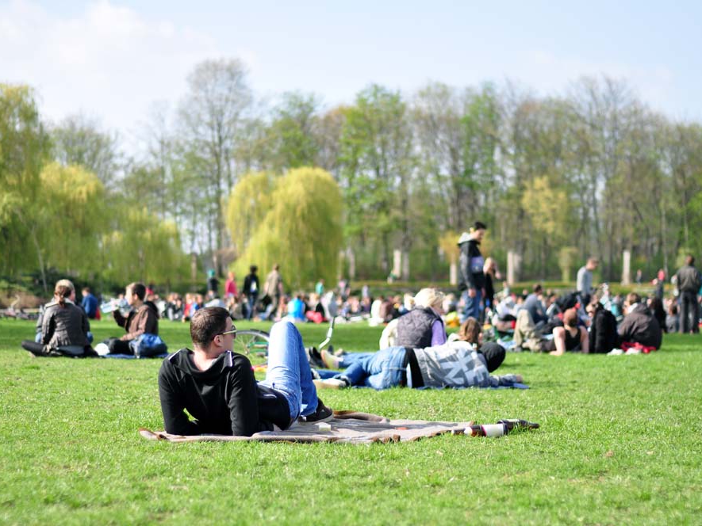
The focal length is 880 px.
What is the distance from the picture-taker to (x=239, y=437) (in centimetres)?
610

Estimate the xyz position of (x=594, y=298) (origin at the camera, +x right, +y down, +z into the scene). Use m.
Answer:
(5.62, 0.81, 20.37)

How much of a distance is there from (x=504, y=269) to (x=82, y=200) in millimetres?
38571

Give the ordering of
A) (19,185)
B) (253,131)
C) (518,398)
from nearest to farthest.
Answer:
(518,398) → (19,185) → (253,131)

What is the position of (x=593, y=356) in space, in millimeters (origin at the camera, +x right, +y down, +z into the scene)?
(4094, 1585, 14882)

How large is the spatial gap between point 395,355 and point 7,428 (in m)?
4.64

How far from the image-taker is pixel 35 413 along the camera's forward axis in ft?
24.3

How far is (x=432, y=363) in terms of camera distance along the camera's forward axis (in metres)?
9.96

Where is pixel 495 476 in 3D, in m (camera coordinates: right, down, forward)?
(0.84, 1.25, 5.16)

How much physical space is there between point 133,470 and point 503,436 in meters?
2.76

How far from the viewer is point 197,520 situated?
413 centimetres

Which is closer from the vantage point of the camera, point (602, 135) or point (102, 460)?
point (102, 460)

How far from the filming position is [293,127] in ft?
206

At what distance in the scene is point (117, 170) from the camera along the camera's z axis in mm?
61942

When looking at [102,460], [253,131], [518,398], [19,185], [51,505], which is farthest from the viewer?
[253,131]

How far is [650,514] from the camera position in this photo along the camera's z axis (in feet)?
14.3

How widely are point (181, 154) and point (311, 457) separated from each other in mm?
56912

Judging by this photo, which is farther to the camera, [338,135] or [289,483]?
[338,135]

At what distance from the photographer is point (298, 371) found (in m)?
6.65

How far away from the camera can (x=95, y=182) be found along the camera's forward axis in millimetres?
44584

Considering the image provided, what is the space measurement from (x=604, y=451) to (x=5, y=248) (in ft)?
106

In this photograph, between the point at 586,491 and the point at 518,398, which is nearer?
the point at 586,491

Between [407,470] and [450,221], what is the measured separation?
2416 inches
